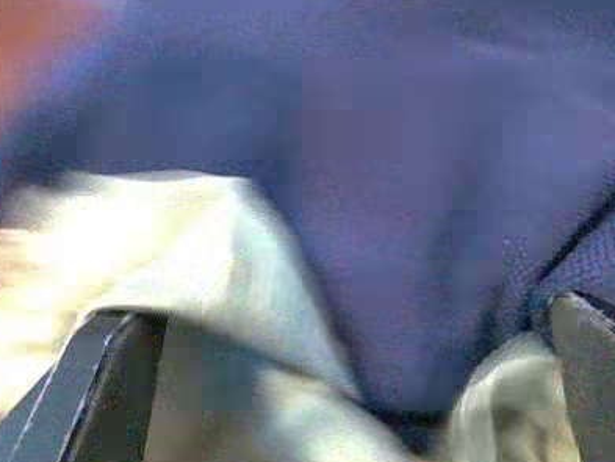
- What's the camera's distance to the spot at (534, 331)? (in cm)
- 11.8 cm
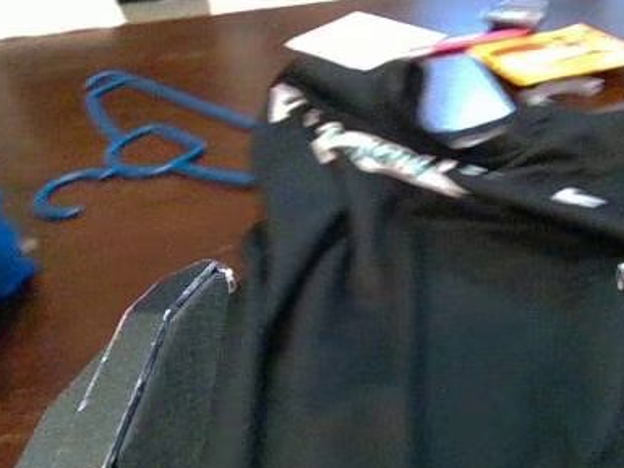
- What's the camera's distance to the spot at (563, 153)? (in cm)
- 40.9 cm
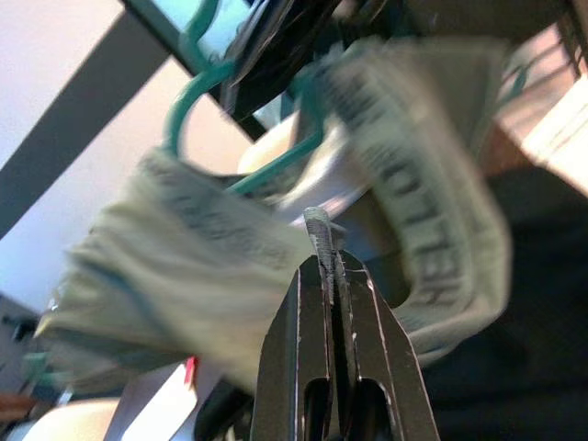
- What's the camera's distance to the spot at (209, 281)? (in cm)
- 15.2 cm
